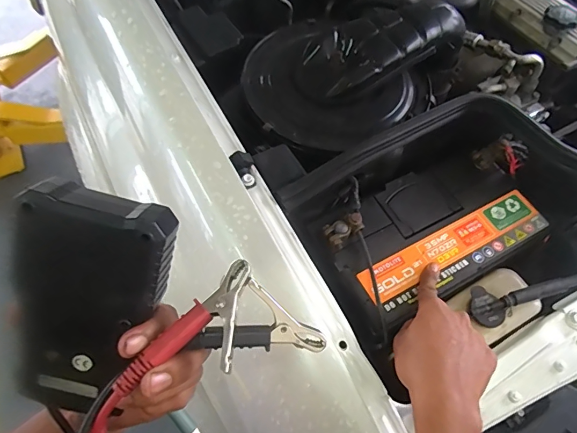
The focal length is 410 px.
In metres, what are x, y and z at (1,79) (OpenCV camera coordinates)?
(-1.260, -0.604, 1.885)

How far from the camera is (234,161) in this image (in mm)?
515

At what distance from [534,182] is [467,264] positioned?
0.18 m

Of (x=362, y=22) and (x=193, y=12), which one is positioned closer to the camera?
(x=362, y=22)

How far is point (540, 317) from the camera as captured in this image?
49.7cm

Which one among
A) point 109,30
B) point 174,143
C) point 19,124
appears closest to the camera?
point 174,143

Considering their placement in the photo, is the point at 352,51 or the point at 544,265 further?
the point at 352,51

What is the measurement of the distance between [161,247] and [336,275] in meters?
0.30

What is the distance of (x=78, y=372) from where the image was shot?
0.876 ft

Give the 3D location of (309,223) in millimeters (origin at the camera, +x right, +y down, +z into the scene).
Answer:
(29, 9, 562)

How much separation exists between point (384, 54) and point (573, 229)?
1.216 ft

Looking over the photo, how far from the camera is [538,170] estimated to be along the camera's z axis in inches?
22.48

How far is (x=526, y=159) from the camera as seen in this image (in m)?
0.58

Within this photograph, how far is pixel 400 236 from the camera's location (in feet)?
1.76

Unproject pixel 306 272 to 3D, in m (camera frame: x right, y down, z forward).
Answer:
(0.021, 0.065, 0.481)

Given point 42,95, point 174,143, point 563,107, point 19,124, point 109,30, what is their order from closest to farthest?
point 174,143
point 109,30
point 563,107
point 19,124
point 42,95

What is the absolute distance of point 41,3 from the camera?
87.5 centimetres

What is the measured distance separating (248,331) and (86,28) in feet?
1.99

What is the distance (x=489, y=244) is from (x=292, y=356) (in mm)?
303

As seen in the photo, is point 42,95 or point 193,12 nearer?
point 193,12

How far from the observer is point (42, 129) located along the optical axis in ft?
5.92

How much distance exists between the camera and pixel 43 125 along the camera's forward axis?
179.3cm

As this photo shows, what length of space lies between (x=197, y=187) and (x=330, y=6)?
837mm
